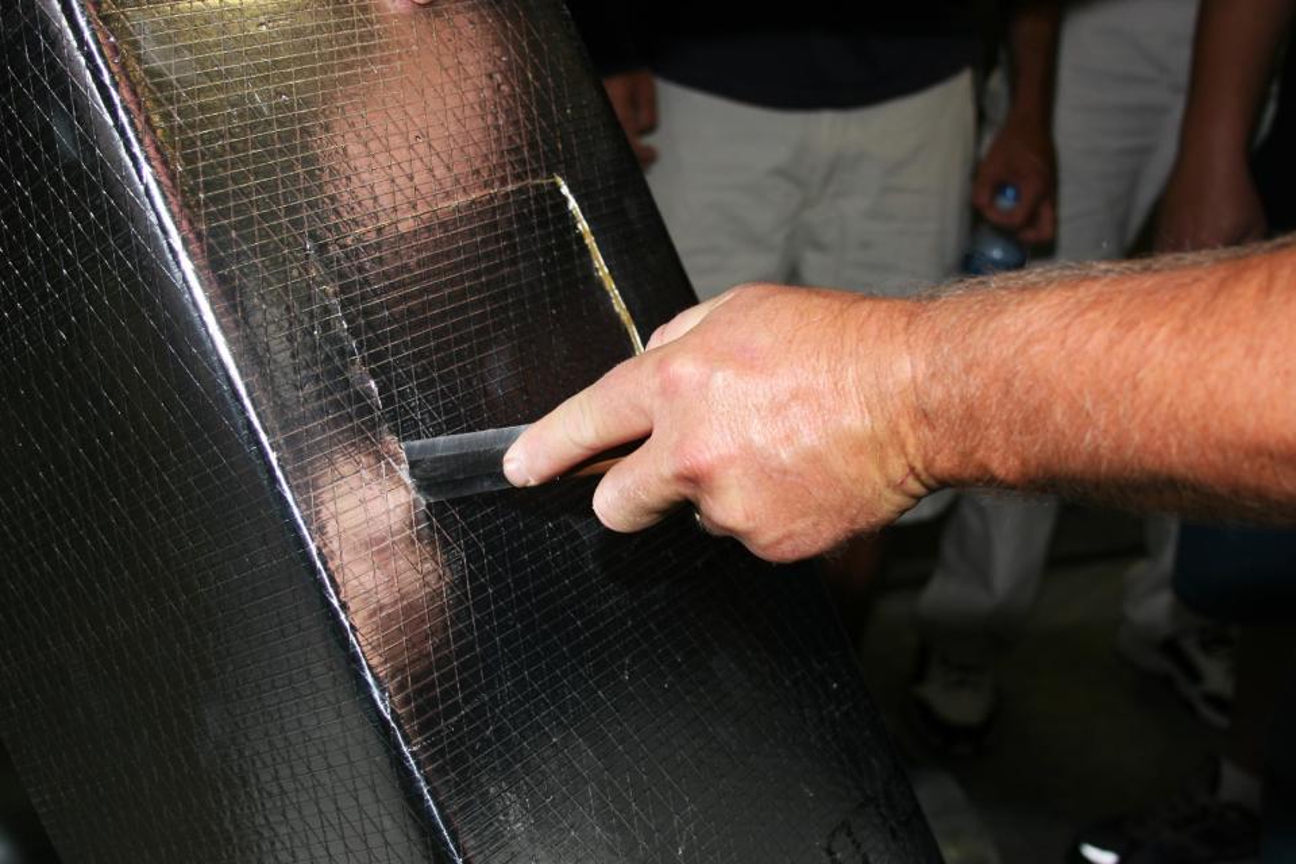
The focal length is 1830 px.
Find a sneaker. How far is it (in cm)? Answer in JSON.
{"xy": [1190, 667], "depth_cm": 307.3}
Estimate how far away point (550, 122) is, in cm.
179.1
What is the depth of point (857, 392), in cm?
155.8
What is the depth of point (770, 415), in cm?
156.4
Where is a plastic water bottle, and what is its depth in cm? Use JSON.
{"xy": [995, 240], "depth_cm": 272.5}
